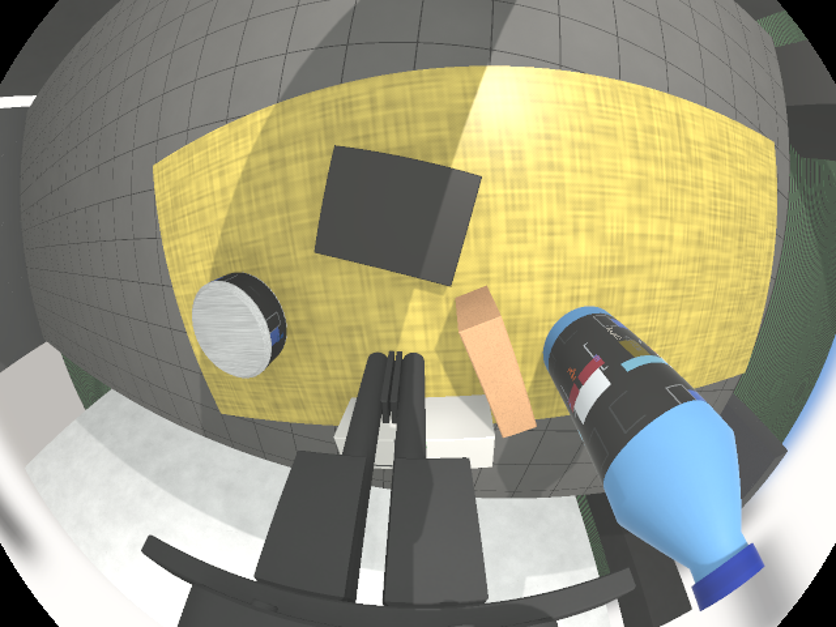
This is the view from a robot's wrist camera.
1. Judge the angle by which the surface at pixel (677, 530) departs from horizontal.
62 deg.
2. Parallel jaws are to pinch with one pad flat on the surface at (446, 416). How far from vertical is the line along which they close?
90 deg.
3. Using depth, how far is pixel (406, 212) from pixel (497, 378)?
11.1 centimeters.
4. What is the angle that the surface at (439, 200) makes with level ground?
0 deg.
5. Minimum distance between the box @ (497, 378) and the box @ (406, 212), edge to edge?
1.4 centimeters.
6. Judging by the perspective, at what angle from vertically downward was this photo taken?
22 deg.
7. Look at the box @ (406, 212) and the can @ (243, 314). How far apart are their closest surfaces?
5.7 centimeters.
